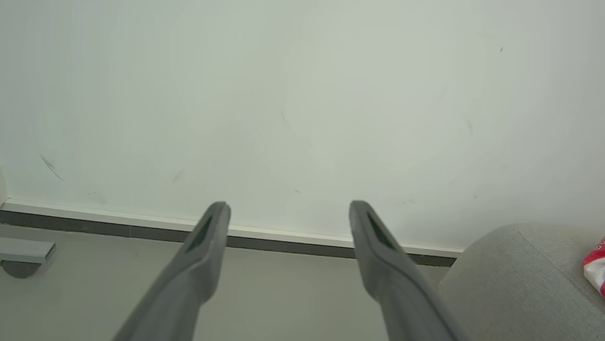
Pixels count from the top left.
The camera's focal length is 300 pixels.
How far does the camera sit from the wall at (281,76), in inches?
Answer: ~22.8 in.
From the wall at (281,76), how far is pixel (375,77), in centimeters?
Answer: ~18.8 cm.
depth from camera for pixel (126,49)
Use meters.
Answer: ~0.510 m.
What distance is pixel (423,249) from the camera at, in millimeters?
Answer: ~864 mm.
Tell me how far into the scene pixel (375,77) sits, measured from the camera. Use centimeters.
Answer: ~61.1 cm.
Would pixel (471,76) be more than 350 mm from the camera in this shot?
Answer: Yes.
